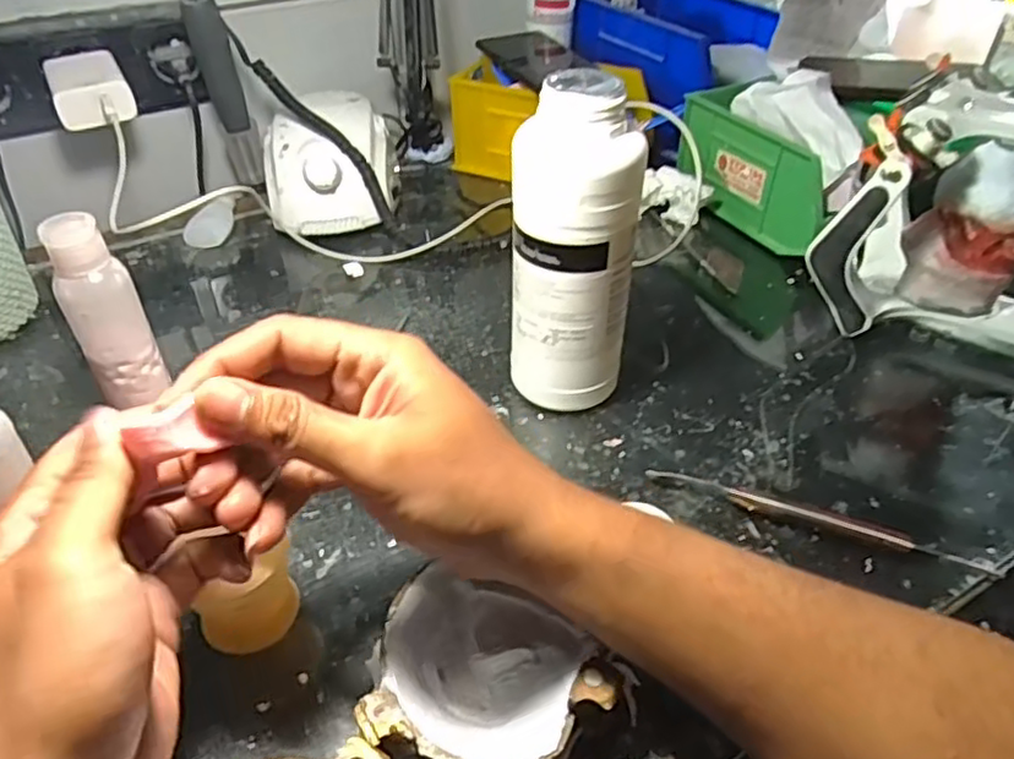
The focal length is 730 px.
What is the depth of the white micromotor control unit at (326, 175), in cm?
62.4
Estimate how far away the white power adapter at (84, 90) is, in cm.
55.4
